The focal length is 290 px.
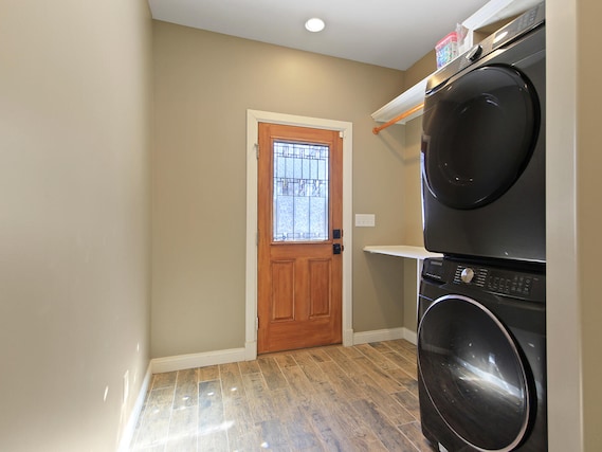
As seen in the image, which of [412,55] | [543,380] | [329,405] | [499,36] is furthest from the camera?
[412,55]

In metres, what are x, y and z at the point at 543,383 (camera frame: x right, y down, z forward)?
(0.72, 0.47, 0.84)

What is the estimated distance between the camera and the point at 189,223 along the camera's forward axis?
2436 millimetres

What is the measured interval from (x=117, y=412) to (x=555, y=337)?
177 centimetres

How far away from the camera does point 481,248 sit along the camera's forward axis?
1.08 m

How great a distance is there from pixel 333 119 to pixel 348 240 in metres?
1.19

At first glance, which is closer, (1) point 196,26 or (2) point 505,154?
(2) point 505,154

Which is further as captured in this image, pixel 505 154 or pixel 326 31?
pixel 326 31

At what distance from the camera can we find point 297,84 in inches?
107

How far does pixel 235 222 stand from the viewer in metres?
2.54

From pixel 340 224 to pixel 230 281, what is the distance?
3.72ft

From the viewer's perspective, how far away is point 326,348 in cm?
272

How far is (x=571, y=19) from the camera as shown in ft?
2.27

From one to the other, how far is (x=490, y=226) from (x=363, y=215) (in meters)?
1.85

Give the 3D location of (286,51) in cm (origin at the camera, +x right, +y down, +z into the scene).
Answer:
(-13, -160, 268)

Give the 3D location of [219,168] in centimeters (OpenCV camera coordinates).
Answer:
(-69, -49, 250)

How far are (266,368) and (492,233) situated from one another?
2.00 meters

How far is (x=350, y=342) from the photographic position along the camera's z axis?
279cm

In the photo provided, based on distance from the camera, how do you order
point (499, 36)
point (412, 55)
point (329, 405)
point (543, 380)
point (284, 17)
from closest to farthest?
point (543, 380), point (499, 36), point (329, 405), point (284, 17), point (412, 55)

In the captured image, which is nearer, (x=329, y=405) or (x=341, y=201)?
(x=329, y=405)

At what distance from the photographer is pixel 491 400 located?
39.9 inches

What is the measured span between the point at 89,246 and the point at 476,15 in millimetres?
2143

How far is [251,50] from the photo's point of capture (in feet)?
8.51
